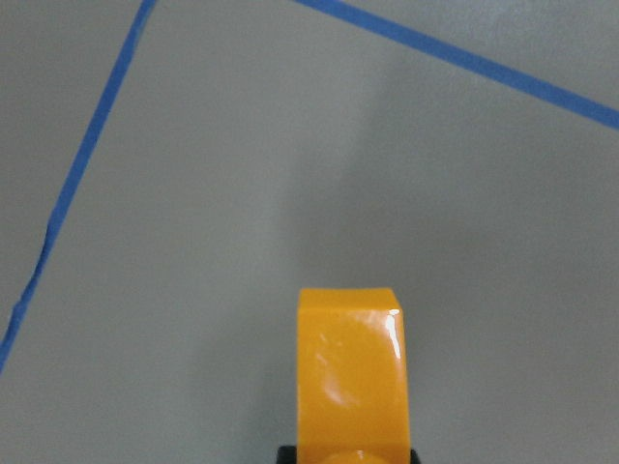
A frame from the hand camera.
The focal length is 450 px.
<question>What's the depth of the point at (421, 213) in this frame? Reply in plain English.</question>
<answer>From where the picture was taken, the point at (421, 213) is about 26.8 cm away.</answer>
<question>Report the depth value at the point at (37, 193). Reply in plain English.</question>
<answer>From the lens, the point at (37, 193) is about 29.6 cm away.</answer>
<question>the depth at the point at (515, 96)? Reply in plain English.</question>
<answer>Seen from the camera, the point at (515, 96) lies at a depth of 26.0 cm.</answer>
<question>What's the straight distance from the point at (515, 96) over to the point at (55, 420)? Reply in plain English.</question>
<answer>The distance of the point at (515, 96) from the point at (55, 420) is about 35.5 cm.</answer>
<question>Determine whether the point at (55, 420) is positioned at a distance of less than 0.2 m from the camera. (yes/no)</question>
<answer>no</answer>
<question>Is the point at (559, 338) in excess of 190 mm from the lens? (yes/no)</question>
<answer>yes</answer>
